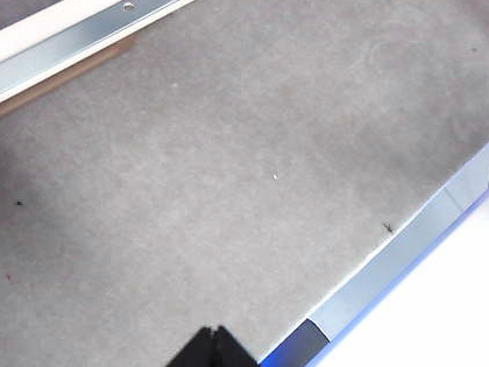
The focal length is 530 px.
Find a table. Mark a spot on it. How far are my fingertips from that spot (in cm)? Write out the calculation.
Where the fingertips would meet: at (216, 364), depth ≈ 12.3 cm
Table: at (181, 213), depth ≈ 37.8 cm
Ahead = object depth - fingertip depth = 37.8 - 12.3 = 25.5 cm
Right of the fingertips ≈ -2.4 cm
Down from the fingertips ≈ -4.7 cm
Total distance = sqrt(ahead^2 + right^2 + down^2) = sqrt(25.5^2 + (-2.4)^2 + (-4.7)^2) = 26.0 cm
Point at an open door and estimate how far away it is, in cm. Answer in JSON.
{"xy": [6, 55], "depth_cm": 32.8}
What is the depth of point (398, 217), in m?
0.422
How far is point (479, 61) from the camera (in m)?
0.487
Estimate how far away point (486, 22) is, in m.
0.502
